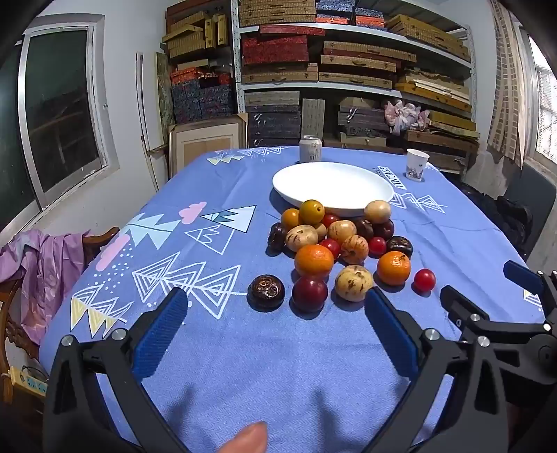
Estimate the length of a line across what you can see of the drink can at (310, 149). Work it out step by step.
True size ≈ 6.2 cm
Edge pixels: (299, 149), (321, 149)
Size in the image = 321 - 299 = 22 px
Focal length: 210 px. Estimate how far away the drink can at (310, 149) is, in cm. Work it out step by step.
Depth = focal length · true size / size in the image = 210 · 6.2 / 22 = 59.2 cm
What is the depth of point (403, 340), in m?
0.064
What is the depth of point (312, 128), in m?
1.445
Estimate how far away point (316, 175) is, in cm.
52.3
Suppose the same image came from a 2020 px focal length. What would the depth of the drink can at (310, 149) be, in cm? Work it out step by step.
Depth = focal length · true size / size in the image = 2020 · 6.2 / 22 = 569.3 cm
